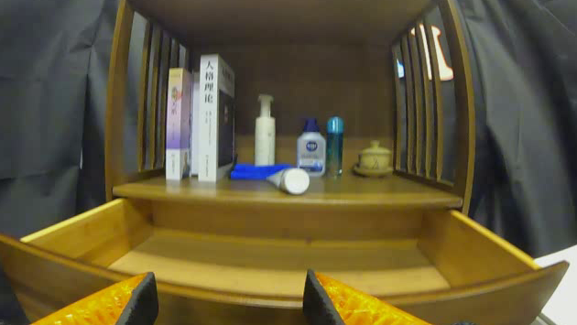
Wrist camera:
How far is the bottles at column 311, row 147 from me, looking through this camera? 61.6 centimeters
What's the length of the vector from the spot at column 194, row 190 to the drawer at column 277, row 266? 18.0 centimeters
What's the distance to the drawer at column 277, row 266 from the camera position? 41.9 centimeters
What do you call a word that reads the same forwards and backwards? It is called a palindrome.
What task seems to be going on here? Opening or closing a wooden drawer
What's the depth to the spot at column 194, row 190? 42.8 centimeters
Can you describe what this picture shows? Two orange-patterned gripper fingers are in front of an open, empty wooden drawer, below a shelf holding books, several bottles, a white tube on something blue, and a small lidded cup.
